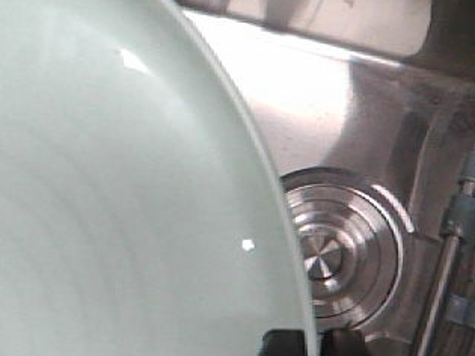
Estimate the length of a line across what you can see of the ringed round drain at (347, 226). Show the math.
Real span ≈ 11.1 cm
Edge pixels: (335, 171), (369, 318)
Span in pixels = √((369 - 335)² + (318 - 171)²) = 151 px
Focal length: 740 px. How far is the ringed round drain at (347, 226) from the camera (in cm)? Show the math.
Distance from the camera = focal length × real span / span in pixels = 740 × 11.1 / 151 = 54.4 cm
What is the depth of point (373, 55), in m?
0.572
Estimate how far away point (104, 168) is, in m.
0.154
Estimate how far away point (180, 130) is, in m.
0.149
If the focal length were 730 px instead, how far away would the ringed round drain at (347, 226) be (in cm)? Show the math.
Distance from the camera = focal length × real span / span in pixels = 730 × 11.1 / 151 = 53.7 cm
